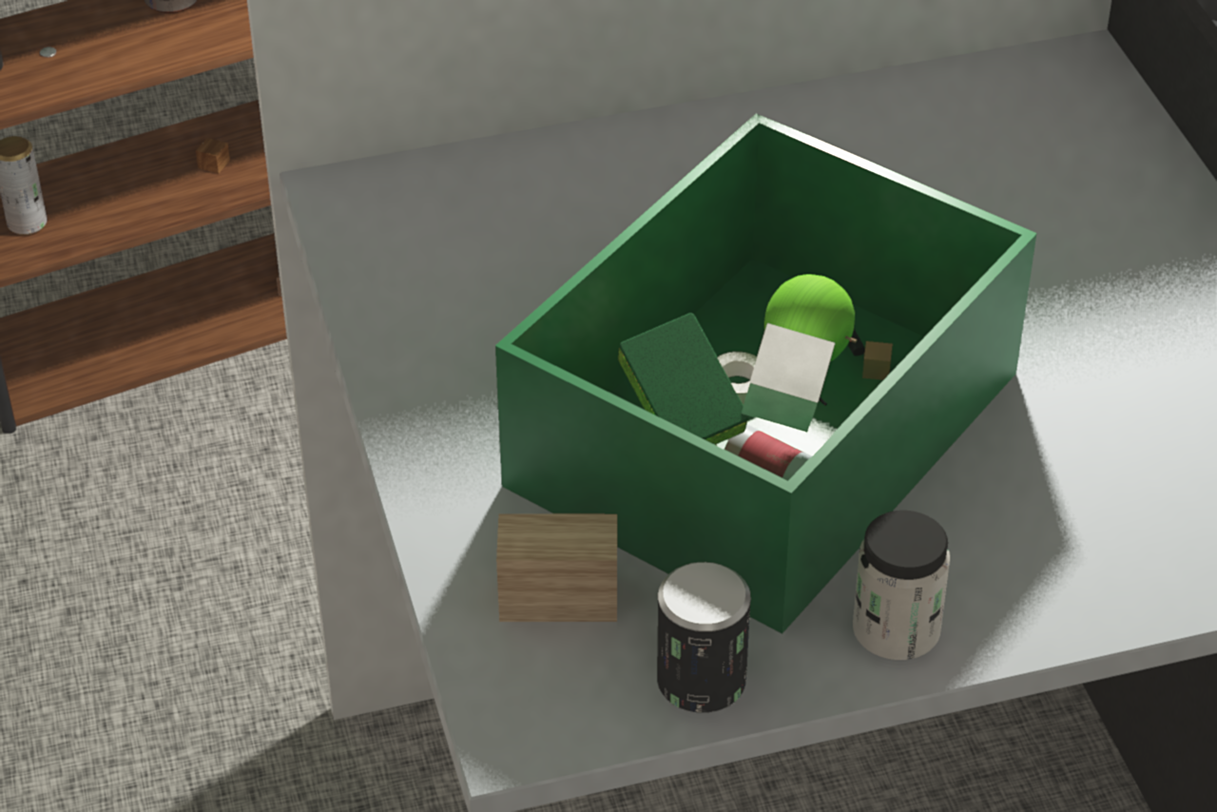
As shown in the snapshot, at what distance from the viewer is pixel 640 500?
2.21 m

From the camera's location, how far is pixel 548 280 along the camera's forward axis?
252.7 cm

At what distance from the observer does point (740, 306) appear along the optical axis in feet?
8.18

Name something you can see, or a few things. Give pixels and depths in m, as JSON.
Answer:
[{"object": "sponge", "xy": [684, 380], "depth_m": 2.240}]

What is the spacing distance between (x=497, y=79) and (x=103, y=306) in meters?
1.32

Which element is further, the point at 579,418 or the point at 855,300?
the point at 855,300

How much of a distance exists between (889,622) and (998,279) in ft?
1.12

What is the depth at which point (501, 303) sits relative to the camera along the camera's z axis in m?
2.50

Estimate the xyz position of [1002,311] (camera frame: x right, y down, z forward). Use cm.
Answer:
(35.3, -8.5, 232.2)

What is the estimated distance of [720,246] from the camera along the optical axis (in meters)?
2.47

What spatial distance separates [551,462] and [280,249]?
0.59m

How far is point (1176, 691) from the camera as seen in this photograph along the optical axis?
2.99m

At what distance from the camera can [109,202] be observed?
357.5 cm

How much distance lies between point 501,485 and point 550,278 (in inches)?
11.34

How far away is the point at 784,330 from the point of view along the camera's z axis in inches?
86.67

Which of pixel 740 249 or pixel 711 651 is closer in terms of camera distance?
pixel 711 651

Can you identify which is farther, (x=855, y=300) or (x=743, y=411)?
(x=855, y=300)

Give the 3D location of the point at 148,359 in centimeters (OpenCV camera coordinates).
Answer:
(-65.7, -6.6, 371.1)
